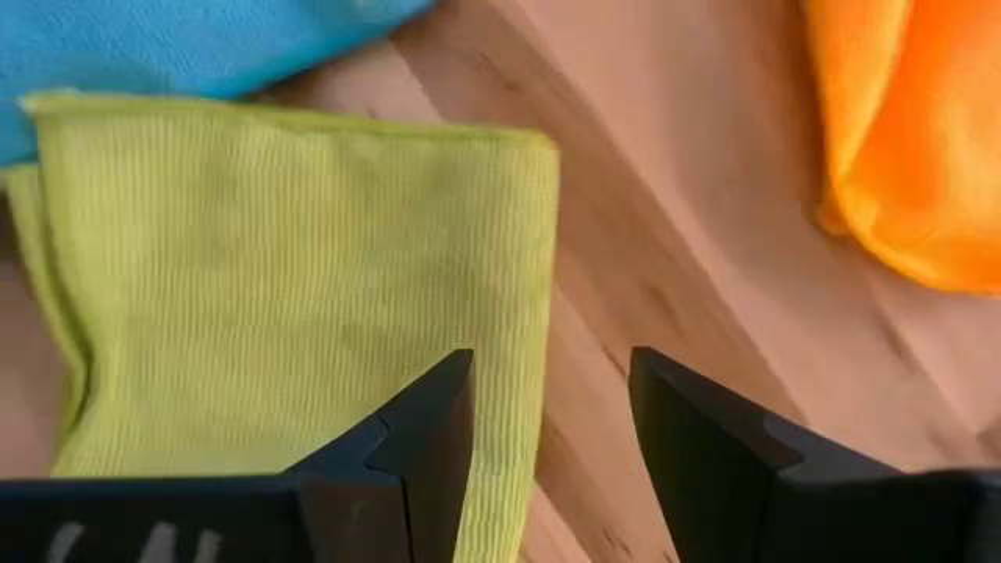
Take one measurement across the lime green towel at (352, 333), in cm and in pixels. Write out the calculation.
Actual size ≈ 14.5 cm
Opposite edges: (43, 303), (542, 352)
Size in the image = √((542 − 43)² + (352 − 303)²) = 501 px
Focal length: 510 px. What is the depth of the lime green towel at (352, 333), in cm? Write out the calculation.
Depth = focal length × actual size ÷ size in the image = 510 × 14.5 ÷ 501 = 14.8 cm
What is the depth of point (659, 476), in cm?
9.0
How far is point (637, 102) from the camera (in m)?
0.17
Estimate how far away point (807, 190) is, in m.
0.17
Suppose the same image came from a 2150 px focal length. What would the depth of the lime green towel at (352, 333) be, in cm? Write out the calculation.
Depth = focal length × actual size ÷ size in the image = 2150 × 14.5 ÷ 501 = 62.2 cm
